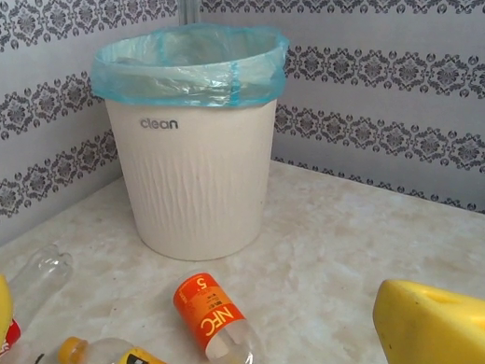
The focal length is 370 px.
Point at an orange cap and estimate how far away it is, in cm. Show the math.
Location: (72, 350)
Opposite edges: (60, 348), (84, 356)
Span in the image = √((84 − 60)² + (356 − 348)²) = 25 px
Physical span ≈ 2.8 cm
Depth = focal length × physical span ÷ span in the image = 370 × 2.8 ÷ 25 = 41.4 cm
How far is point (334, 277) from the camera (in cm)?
50.6
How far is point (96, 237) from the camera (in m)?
0.623
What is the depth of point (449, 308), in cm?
7.4
